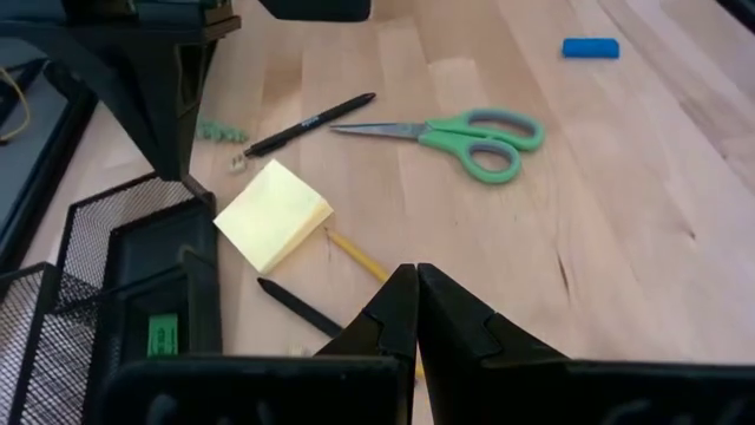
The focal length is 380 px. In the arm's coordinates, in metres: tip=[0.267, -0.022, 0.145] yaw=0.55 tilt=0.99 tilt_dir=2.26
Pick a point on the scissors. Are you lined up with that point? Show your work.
Scissors: at (458, 133)
Spot straight below the gripper: (452, 392)
Error right in the image ≈ 0.028 m
Error up in the image ≈ 0.204 m
Image right, in the arm's axes = (cos(yaw), sin(yaw)) = (cos(0.55), sin(0.55)) = (0.853, 0.523)
Image up, in the arm's axes = (-sin(yaw), cos(yaw)) = (-0.523, 0.853)
Move = error right × image right + error up × image up = 0.028 × (0.853, 0.523) + 0.204 × (-0.523, 0.853) = (-0.083, 0.189) m
New position = tip + move = (0.267, -0.022) + (-0.083, 0.189) = (0.184, 0.167) m
Length of the move = √((-0.083)² + 0.189²) = 0.206 m
Lined up (within 0.02 m)? 0.206 ≥ 0.02, so no
